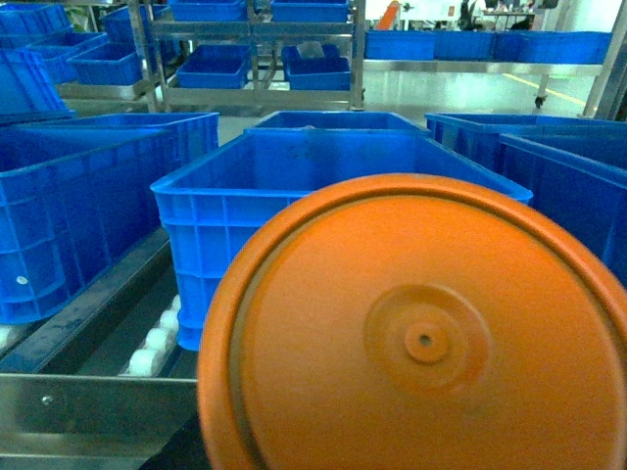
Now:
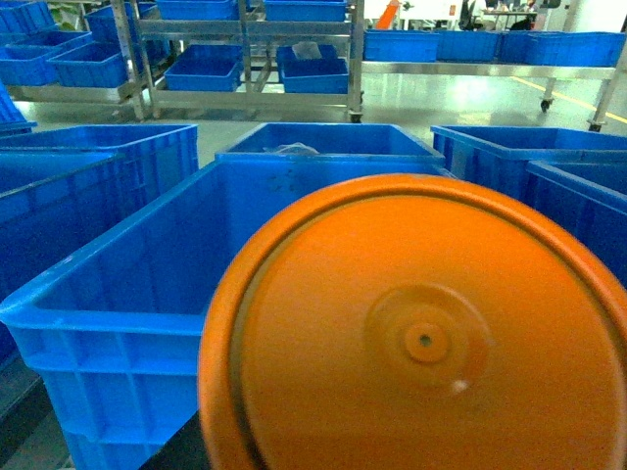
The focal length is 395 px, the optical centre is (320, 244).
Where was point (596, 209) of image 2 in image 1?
[544, 162]
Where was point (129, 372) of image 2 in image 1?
[226, 225]
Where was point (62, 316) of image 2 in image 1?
[188, 190]
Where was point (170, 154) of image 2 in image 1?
[198, 136]
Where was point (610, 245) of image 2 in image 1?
[553, 187]
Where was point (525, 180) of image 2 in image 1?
[497, 150]
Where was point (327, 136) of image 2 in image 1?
[333, 121]
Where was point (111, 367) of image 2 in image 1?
[216, 222]
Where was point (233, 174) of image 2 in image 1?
[260, 144]
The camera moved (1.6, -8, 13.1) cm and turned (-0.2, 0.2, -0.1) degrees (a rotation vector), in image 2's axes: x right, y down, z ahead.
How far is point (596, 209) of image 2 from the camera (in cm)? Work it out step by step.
In image 1: (544, 162)
Lens distortion: small
Without the rotation = (544, 162) rotated by (0.2, -0.2, 0.1) degrees = (542, 161)
Disparity in x = 542 - 596 = -54 px
Pixels from centre = 542 - 320 = 222 px
Depth = (focal length * move right - pixels from centre * move ahead) / disparity = (395 * 1.6 - 222 * 13.1) / (-54) = (632 - 2908.2) / (-54) = -2276.2 / (-54) = 42.2 cm
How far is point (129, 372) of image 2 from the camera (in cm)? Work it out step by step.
In image 1: (226, 225)
Lens distortion: small
Without the rotation = (226, 225) rotated by (0.2, -0.2, 0.1) degrees = (225, 223)
Disparity in y = 223 - 372 = -149 px
Pixels from centre = 223 - 244 = -21 px
Depth = (focal length * move down - pixels from centre * move ahead) / disparity = (395 * (-8) - (-21) * 13.1) / (-149) = (-3160 - (-275.1)) / (-149) = -2884.9 / (-149) = 19.4 cm
